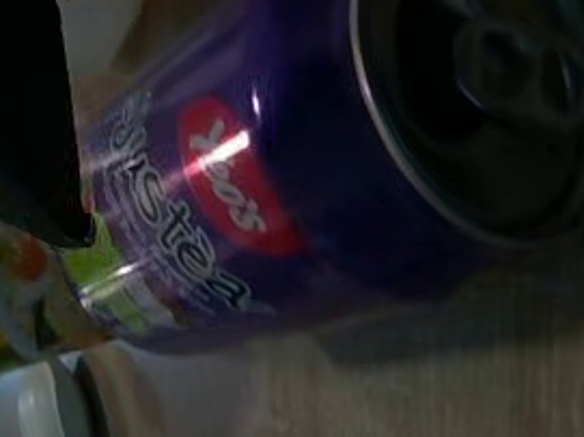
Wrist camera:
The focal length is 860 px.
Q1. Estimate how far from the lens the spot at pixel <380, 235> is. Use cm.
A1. 10.5

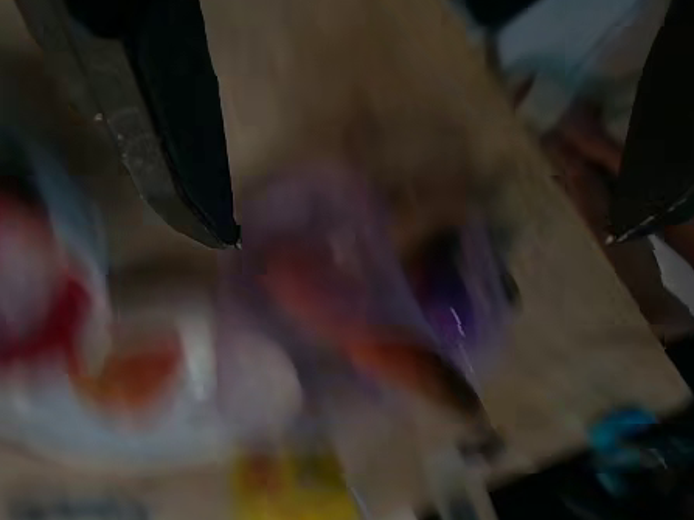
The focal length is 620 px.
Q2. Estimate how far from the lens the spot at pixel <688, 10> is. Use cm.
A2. 8.4

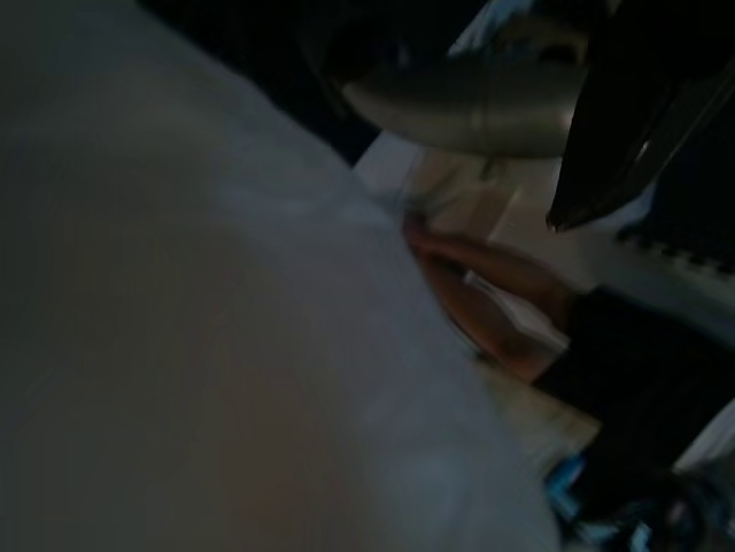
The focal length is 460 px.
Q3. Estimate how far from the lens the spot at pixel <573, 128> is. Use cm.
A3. 9.3

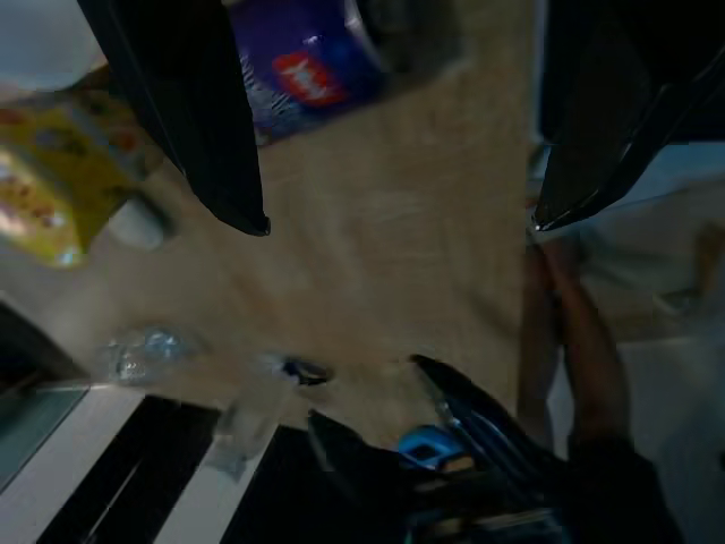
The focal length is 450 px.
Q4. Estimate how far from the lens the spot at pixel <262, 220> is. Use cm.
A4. 10.6

